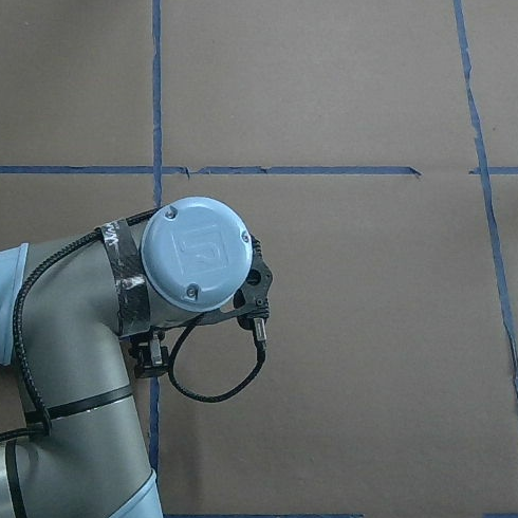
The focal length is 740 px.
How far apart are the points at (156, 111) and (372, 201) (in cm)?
28.8
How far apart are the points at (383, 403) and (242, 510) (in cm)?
19.0
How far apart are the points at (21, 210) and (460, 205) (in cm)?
52.5
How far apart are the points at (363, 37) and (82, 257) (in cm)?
64.0
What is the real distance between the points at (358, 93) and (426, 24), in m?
0.15
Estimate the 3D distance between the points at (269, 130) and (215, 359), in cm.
29.9
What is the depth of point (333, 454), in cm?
78.5
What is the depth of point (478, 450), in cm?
78.4
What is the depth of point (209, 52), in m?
0.96
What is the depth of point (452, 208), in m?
0.89
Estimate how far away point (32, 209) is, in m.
0.88
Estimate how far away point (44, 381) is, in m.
0.48
